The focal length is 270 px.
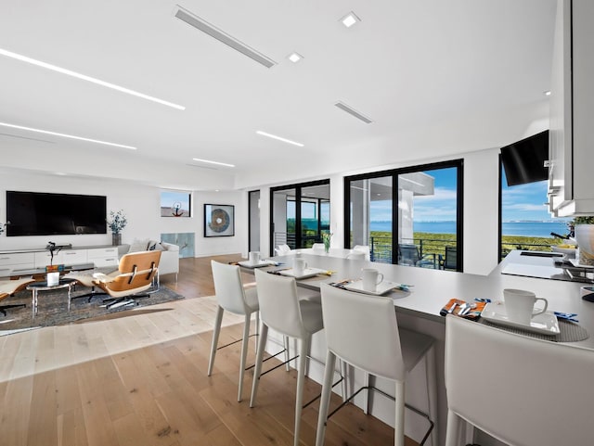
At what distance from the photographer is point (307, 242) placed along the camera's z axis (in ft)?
23.7

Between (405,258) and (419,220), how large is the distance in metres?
0.75

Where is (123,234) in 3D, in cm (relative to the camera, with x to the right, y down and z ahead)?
(-471, 30, 745)

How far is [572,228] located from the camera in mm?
3055

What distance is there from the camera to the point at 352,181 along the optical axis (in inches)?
239

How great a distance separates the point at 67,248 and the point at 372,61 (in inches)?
283

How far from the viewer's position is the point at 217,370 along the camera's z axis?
7.61 ft

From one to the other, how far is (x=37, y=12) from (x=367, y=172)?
500 centimetres

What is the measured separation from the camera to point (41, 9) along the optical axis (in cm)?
195

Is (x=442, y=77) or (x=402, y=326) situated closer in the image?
(x=402, y=326)

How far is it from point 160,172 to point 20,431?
6175 millimetres

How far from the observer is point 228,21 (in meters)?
2.06

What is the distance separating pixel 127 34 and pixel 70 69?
0.99 metres

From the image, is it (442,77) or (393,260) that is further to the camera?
(393,260)

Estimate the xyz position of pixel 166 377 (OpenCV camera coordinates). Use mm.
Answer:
(-1053, 1251, 2211)

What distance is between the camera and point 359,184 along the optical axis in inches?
236

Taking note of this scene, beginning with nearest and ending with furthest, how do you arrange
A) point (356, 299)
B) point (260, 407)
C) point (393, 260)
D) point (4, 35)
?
point (356, 299) → point (260, 407) → point (4, 35) → point (393, 260)

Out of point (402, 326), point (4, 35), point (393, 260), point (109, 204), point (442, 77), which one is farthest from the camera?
point (109, 204)

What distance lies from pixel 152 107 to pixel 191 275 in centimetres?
384

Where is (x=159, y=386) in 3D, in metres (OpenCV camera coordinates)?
(-1.05, 1.25, 2.10)

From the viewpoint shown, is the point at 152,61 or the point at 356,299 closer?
the point at 356,299

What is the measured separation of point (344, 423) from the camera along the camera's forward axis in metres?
1.71

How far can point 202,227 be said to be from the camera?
9.33 m
